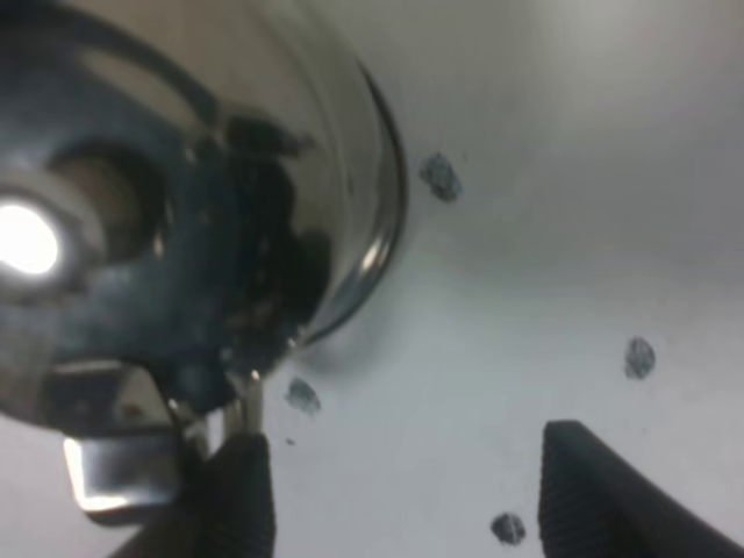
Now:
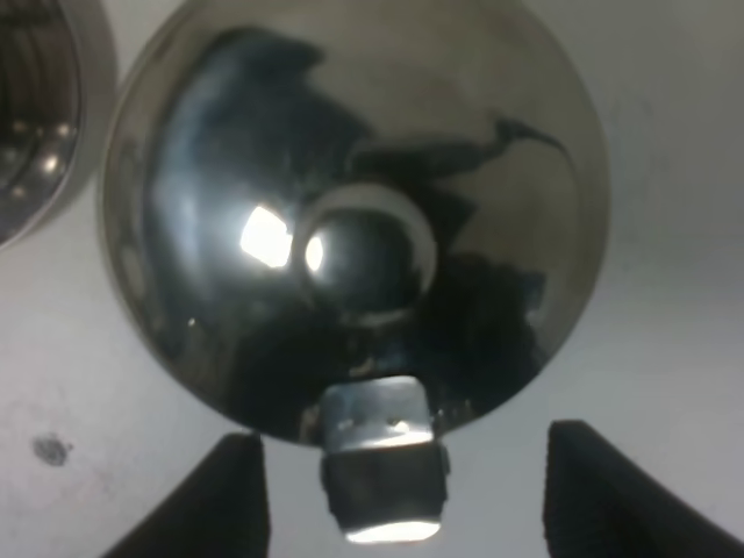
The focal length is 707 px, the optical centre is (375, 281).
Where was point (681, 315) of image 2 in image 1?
[559, 299]
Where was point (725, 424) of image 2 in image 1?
[607, 410]
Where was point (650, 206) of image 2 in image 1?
[525, 188]
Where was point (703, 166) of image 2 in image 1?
[579, 147]
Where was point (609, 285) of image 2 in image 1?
[485, 268]
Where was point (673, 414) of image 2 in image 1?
[553, 399]
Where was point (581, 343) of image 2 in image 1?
[458, 326]
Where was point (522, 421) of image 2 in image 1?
[400, 405]
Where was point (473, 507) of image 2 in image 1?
[352, 491]
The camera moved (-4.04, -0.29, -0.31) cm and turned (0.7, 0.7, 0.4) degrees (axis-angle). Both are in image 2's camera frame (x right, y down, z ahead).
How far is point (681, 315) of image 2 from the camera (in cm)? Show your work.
Match in image 1: (559, 299)
Lens distortion: small
Without the rotation = (559, 299) rotated by (-0.7, -0.7, -0.4) degrees = (550, 306)
Shift in x = 550 − 681 = -131 px
Pixels from centre = 550 − 375 = 175 px
Depth = (focal length × move right − pixels from centre × move ahead) / shift = (707 × (-4.04) − 175 × (-0.31)) / (-131) = (-2856.28 − (-54.25)) / (-131) = -2802.03 / (-131) = 21.4 cm
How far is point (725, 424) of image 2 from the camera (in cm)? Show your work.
Match in image 1: (607, 410)
Lens distortion: small
Without the rotation = (607, 410) rotated by (-0.7, -0.7, -0.4) degrees = (599, 417)
Shift in x = 599 − 725 = -126 px
Pixels from centre = 599 − 375 = 224 px
Depth = (focal length × move right − pixels from centre × move ahead) / shift = (707 × (-4.04) − 224 × (-0.31)) / (-126) = (-2856.28 − (-69.44)) / (-126) = -2786.84 / (-126) = 22.1 cm
